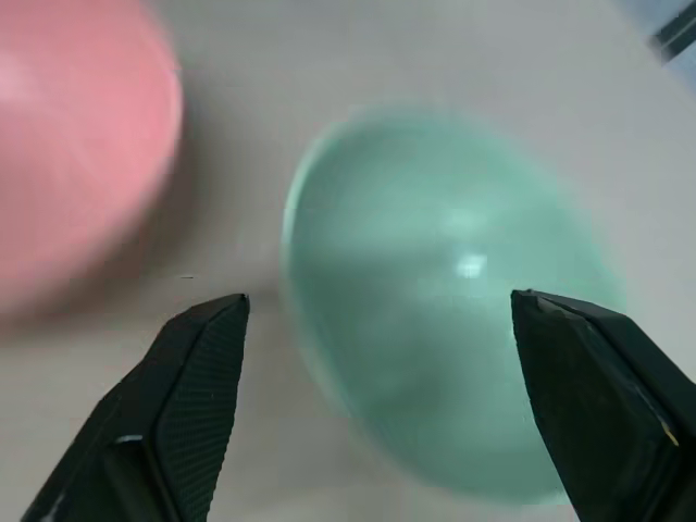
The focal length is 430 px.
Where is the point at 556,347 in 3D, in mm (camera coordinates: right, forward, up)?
(40, 79, -16)

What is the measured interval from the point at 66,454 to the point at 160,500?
14 mm

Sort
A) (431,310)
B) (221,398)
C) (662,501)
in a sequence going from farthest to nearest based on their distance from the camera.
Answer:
1. (431,310)
2. (221,398)
3. (662,501)

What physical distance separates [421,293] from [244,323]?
10.1 centimetres

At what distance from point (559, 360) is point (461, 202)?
0.130m

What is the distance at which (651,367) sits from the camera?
0.062 m

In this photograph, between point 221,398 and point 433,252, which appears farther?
point 433,252

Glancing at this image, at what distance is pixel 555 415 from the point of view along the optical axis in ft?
0.261

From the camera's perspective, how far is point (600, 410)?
66mm

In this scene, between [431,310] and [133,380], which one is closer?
[133,380]

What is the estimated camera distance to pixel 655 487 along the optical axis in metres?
0.058

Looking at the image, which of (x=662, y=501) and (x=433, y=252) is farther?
(x=433, y=252)

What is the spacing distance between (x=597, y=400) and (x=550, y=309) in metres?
0.019

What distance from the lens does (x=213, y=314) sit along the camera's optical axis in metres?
0.080

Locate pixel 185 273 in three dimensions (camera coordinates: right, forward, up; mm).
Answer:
(-56, 155, -5)

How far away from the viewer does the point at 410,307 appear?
175 millimetres

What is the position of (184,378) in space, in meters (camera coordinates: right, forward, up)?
(-0.024, 0.065, -0.018)

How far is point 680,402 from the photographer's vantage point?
2.24 inches

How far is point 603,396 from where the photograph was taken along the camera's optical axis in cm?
6.6

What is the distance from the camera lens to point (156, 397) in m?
0.061

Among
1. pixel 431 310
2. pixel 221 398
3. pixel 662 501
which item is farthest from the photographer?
pixel 431 310

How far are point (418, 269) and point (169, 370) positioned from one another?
13.5cm
